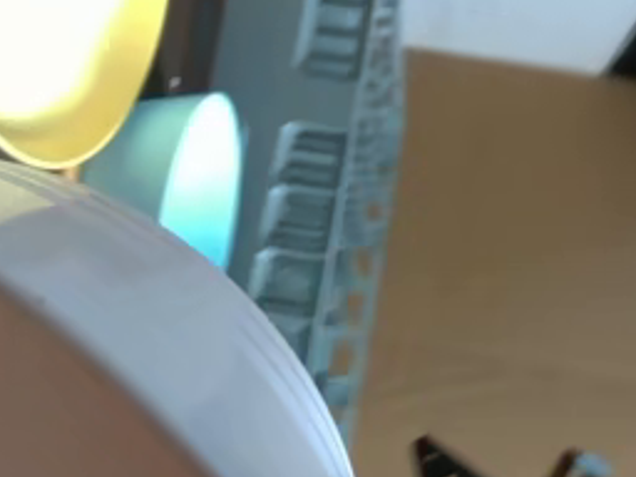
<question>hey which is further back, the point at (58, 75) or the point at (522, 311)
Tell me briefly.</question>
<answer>The point at (522, 311) sits farther back.</answer>
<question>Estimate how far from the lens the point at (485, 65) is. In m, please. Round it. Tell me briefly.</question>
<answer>Maybe 1.13 m.</answer>
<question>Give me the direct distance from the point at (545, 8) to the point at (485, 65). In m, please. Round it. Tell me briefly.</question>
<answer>I'd say 0.18 m.</answer>
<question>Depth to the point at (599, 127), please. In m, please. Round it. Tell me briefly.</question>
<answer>Estimated at 1.09 m.</answer>
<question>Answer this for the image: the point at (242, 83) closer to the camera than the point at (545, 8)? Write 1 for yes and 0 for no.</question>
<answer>1</answer>
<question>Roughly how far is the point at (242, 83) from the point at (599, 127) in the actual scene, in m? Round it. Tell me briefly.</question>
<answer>About 0.73 m.</answer>
